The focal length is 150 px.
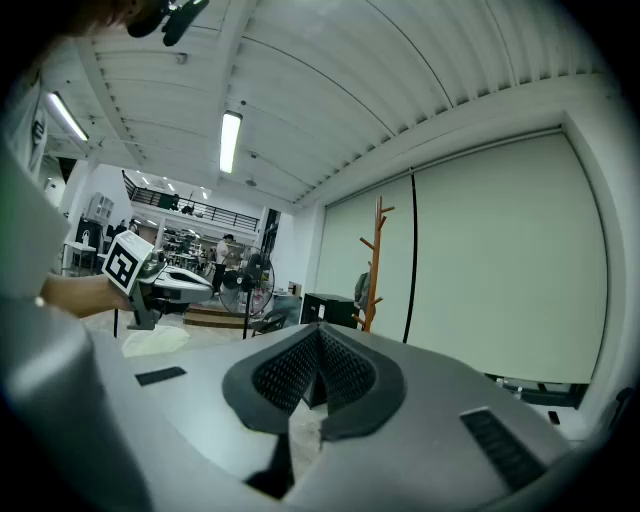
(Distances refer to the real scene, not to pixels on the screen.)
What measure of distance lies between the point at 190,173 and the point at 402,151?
3.946m

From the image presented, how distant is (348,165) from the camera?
2131 mm

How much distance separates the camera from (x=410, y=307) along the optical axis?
1.306 m

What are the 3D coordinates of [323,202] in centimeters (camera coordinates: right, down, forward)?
(4.9, -99.8, 286.6)

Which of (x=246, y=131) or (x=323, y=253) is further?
(x=323, y=253)

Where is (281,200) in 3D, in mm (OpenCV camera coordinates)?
(-966, -1300, 3530)

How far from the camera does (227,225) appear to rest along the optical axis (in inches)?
154.67

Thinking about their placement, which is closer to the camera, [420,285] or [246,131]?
[420,285]

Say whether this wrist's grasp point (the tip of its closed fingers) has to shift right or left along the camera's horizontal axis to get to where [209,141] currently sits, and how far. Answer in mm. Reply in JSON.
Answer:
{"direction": "left", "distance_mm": 1693}

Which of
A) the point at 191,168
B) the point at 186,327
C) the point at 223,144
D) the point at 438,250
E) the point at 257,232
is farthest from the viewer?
the point at 257,232

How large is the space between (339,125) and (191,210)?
4.347 metres

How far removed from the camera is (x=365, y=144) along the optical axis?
5.478 ft

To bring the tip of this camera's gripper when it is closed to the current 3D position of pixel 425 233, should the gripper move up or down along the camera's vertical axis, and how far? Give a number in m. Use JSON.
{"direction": "up", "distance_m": 0.252}

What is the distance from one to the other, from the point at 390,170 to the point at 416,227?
2.635 feet

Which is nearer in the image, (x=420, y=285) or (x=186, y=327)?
(x=420, y=285)

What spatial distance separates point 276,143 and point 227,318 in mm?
3187

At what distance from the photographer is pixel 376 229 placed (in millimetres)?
764

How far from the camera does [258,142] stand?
1799 millimetres

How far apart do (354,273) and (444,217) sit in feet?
4.133

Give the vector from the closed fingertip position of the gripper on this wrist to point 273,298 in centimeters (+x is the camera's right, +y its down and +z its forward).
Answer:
(-77.5, 68.7, 227.1)

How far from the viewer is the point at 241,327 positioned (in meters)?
2.527

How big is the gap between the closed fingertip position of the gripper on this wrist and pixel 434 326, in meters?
1.523

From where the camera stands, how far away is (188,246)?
3.407m

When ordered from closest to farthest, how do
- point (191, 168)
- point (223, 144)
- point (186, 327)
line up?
point (223, 144)
point (186, 327)
point (191, 168)

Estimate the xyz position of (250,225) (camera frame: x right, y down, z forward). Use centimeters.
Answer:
(-210.9, -84.1, 425.5)

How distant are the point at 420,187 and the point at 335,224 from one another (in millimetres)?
1477

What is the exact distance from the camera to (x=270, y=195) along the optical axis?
3.413 m
